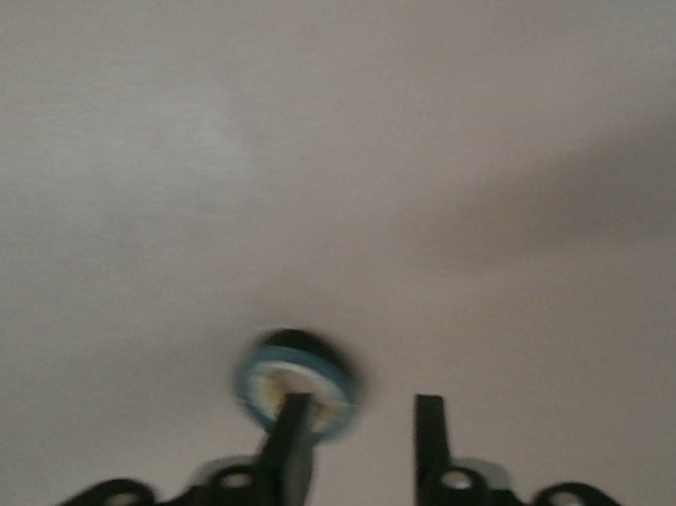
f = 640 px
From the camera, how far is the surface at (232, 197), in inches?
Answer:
approx. 11.6 inches
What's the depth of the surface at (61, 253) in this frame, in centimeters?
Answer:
approx. 30.5 centimeters
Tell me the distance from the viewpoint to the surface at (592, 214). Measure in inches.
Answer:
approx. 10.9 inches
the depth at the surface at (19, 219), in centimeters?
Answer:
approx. 30.0 centimeters
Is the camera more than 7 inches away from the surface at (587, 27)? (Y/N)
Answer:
Y
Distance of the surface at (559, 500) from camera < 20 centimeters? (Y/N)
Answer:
Y
